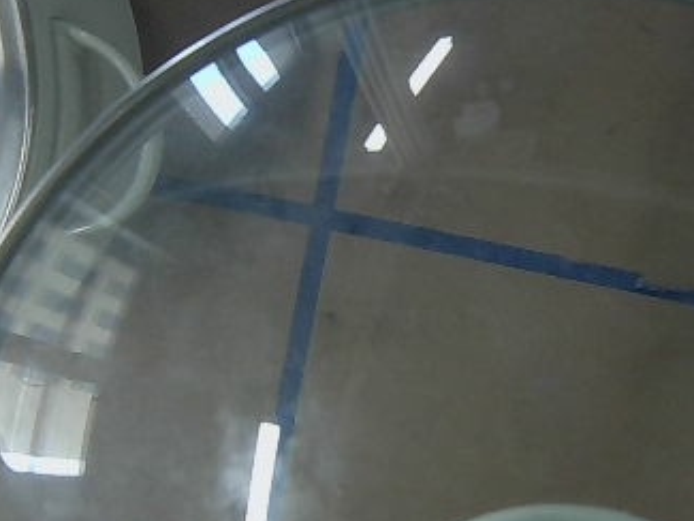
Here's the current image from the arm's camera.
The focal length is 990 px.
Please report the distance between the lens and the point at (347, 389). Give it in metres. ~0.437 m.
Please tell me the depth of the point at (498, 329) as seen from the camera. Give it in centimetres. ~45.0 cm.
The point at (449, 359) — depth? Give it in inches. ~17.5 in.
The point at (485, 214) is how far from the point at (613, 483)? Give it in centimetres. ~14.9 cm.
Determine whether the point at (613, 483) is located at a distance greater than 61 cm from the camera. No.
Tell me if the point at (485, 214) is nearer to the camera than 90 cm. Yes.
